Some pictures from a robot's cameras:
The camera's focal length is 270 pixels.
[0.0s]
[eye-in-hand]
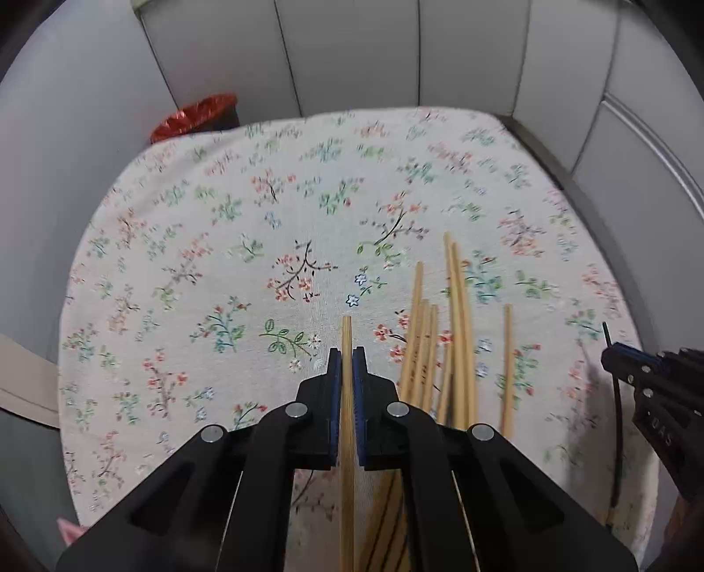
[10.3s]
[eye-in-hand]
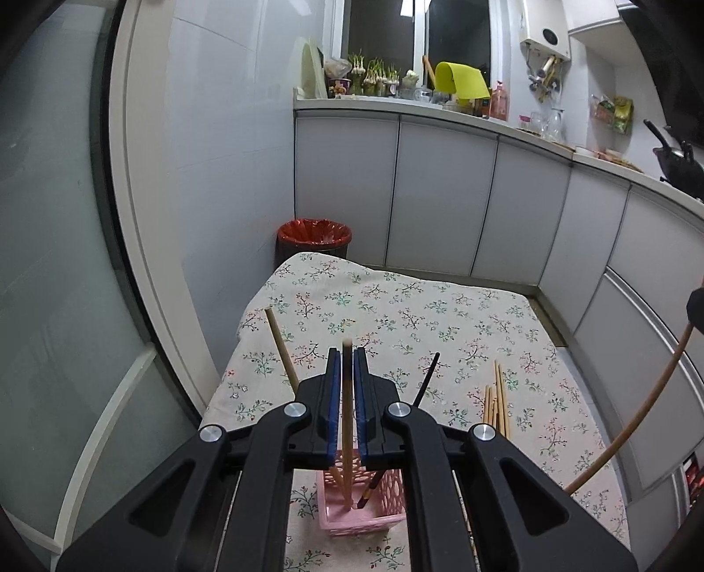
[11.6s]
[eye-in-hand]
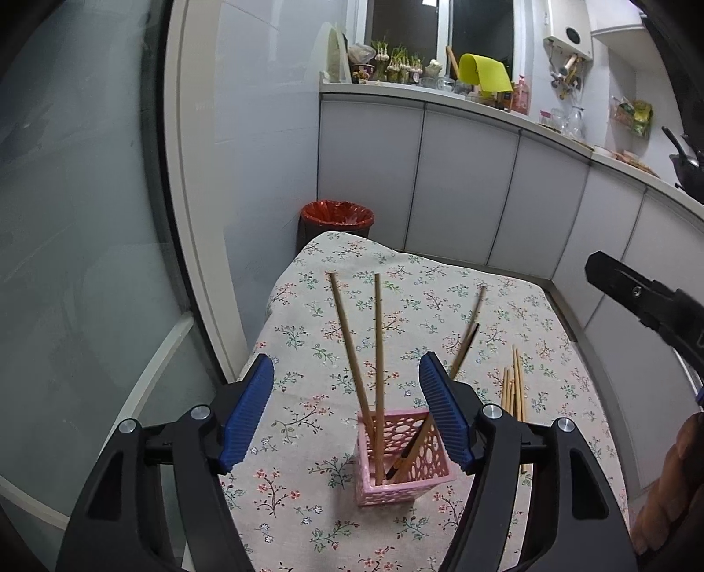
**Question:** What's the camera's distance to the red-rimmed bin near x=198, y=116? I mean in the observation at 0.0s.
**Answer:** 57.7 cm.

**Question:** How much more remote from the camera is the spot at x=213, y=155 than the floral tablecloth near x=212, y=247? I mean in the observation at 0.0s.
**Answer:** 7.6 cm.

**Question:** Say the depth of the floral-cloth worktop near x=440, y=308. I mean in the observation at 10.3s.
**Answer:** 53.6 cm.

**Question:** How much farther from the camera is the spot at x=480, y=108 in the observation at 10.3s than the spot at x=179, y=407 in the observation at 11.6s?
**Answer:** 91.2 cm.

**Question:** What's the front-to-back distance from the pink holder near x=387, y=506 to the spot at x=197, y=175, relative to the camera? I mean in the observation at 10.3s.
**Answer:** 21.8 cm.

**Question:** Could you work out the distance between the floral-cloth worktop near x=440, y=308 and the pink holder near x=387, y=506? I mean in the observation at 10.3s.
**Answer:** 40.4 cm.

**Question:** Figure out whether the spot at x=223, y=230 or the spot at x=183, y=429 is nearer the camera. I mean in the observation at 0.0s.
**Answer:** The spot at x=183, y=429.

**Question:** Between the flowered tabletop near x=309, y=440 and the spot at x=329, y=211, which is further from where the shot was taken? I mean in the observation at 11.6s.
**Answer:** The spot at x=329, y=211.

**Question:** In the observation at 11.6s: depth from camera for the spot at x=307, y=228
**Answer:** 90.0 cm.

